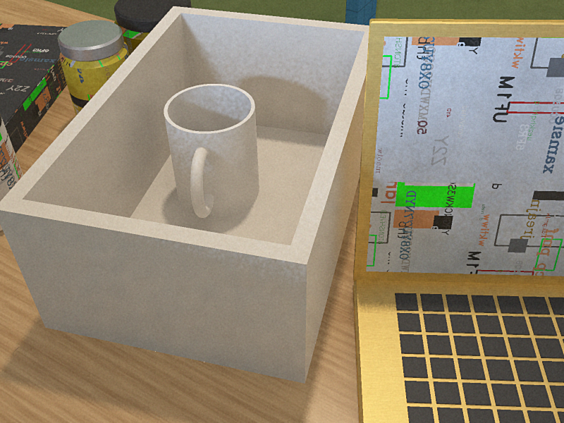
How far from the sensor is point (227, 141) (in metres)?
0.505

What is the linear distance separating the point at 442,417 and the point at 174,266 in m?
0.194

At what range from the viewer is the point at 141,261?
38.9 cm

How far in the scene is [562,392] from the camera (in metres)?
0.410

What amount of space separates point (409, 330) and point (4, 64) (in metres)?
0.533

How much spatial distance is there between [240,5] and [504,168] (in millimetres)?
2026

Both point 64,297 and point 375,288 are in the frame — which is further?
point 375,288

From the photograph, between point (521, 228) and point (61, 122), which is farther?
point (61, 122)

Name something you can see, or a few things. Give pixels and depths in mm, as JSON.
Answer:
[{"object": "mug", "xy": [213, 149], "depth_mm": 506}]

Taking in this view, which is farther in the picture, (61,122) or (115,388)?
(61,122)

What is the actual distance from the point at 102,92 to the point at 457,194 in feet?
0.921

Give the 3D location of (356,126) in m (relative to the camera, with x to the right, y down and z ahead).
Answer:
(0.059, -0.067, 0.497)

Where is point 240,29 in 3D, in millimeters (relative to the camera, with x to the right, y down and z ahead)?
(-39, -171, 591)

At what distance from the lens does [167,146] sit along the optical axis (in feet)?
2.015

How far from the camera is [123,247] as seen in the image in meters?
0.384

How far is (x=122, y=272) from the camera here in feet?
1.317

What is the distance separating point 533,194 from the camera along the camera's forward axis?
0.440 meters

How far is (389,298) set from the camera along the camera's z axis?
47.2cm
